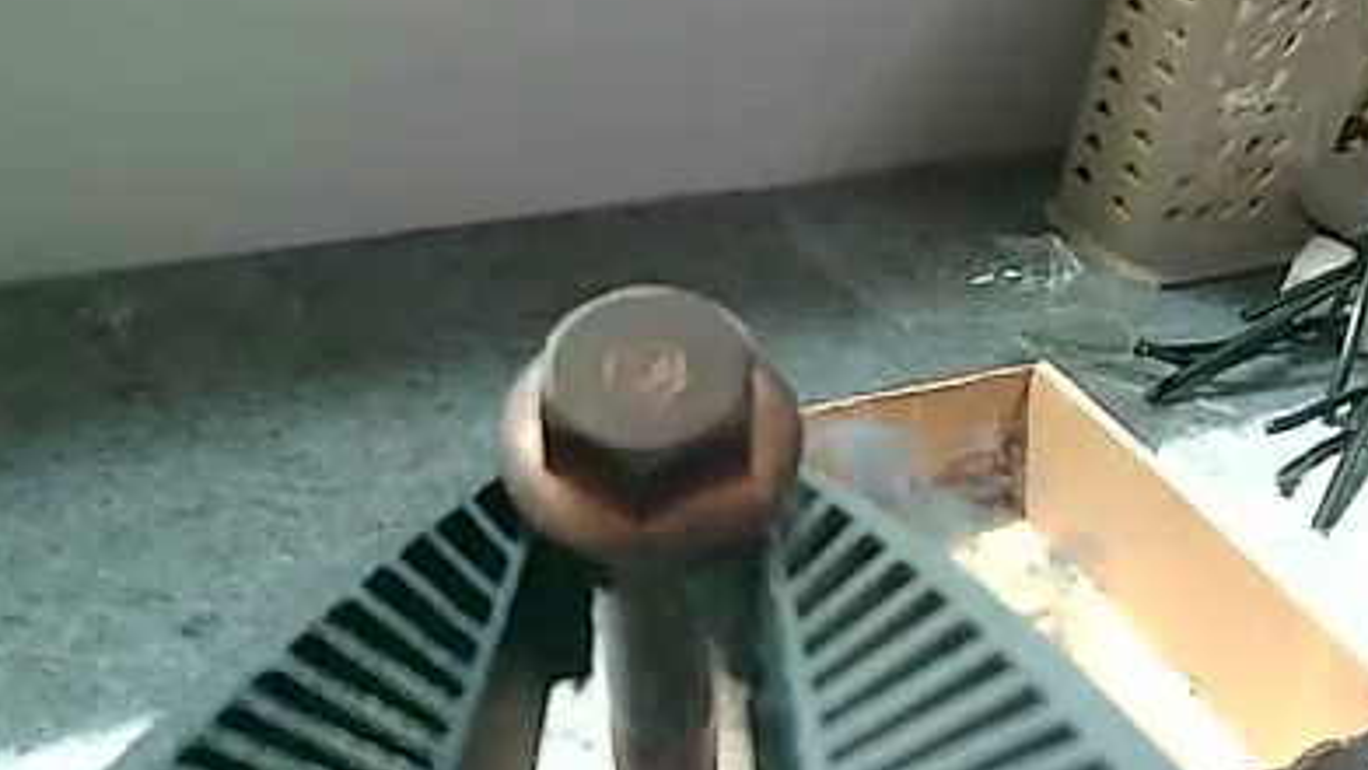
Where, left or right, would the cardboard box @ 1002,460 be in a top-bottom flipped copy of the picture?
Right.

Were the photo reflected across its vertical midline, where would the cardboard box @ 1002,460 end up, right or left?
Left.

